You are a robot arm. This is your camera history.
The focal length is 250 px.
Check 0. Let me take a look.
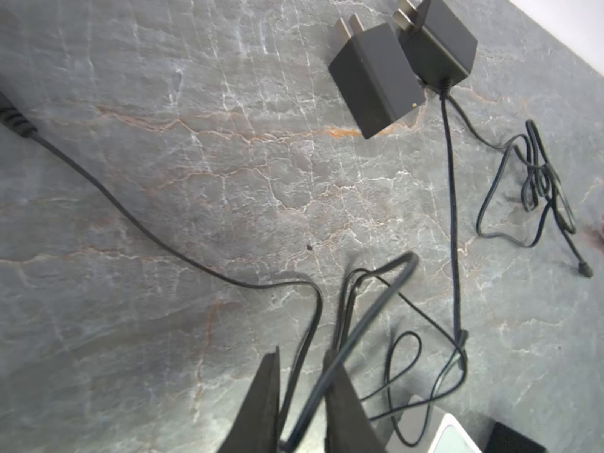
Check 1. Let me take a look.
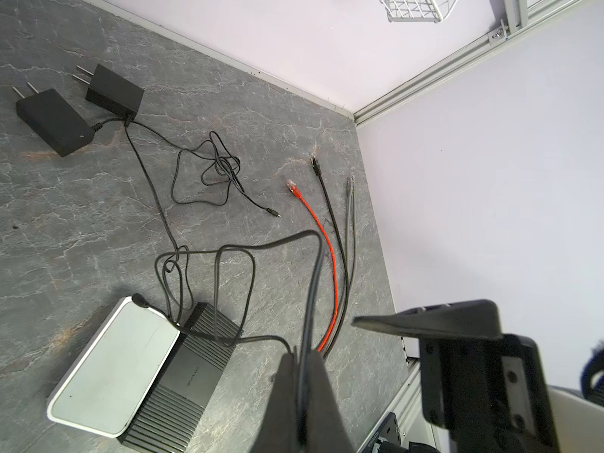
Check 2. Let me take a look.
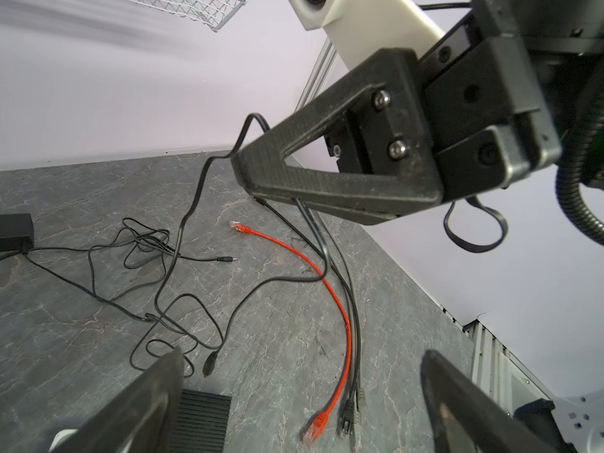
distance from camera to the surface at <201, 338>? That's 0.330 meters.
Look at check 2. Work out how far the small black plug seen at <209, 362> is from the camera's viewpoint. Maybe 0.317 meters.
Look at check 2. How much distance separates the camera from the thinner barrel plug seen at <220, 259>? About 0.410 meters from the camera.
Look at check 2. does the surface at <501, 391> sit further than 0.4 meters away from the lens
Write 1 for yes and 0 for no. 1
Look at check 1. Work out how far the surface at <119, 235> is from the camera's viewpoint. The camera is 0.284 meters from the surface at <119, 235>.
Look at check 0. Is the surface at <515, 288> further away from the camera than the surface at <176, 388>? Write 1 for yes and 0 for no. 1
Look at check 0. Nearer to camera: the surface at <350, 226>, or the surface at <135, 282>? The surface at <135, 282>, I think.
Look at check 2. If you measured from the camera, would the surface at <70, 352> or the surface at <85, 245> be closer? The closer one is the surface at <70, 352>.
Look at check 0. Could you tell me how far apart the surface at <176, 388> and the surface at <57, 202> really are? About 0.084 meters, straight-line.
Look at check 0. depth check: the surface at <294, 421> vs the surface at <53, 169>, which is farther The surface at <294, 421> is further.
